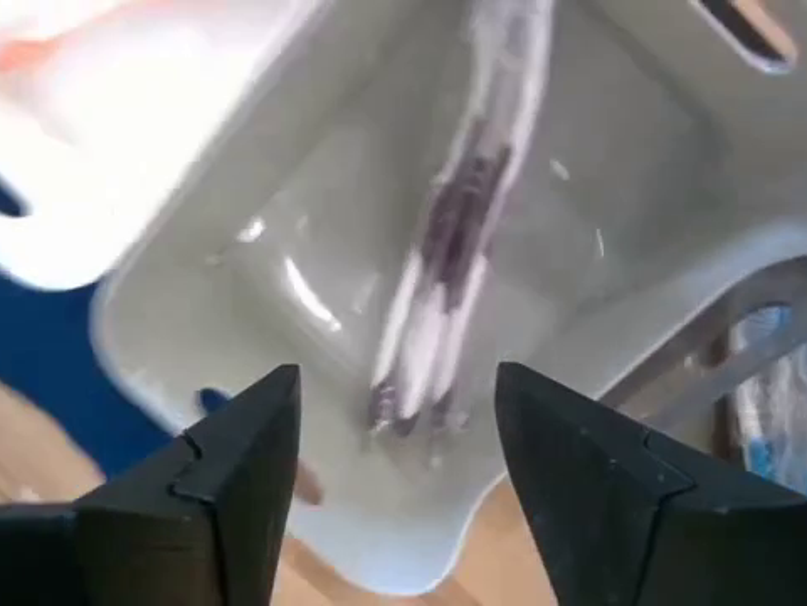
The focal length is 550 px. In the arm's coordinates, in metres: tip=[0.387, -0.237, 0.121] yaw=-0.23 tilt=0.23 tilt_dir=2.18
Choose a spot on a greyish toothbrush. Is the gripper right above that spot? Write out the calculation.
Greyish toothbrush: at (449, 253)
Spot straight below the gripper: (434, 290)
Error right in the image ≈ 0.006 m
Error up in the image ≈ 0.014 m
Image right, in the arm's axes = (cos(yaw), sin(yaw)) = (cos(-0.23), sin(-0.23)) = (0.974, -0.228)
Image up, in the arm's axes = (-sin(yaw), cos(yaw)) = (0.228, 0.974)
Move = error right × image right + error up × image up = 0.006 × (0.974, -0.228) + 0.014 × (0.228, 0.974) = (0.009, 0.012) m
New position = tip + move = (0.387, -0.237) + (0.009, 0.012) = (0.396, -0.225) m
Length of the move = √(0.009² + 0.012²) = 0.015 m
Lined up (within 0.02 m)? 0.015 < 0.02, so yes
